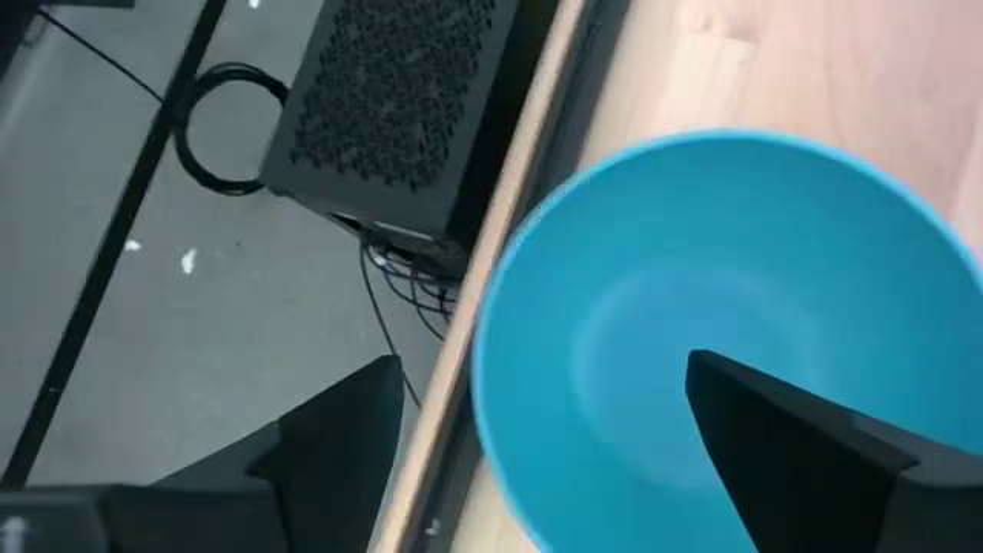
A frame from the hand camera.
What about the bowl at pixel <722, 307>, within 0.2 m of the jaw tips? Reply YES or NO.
YES.
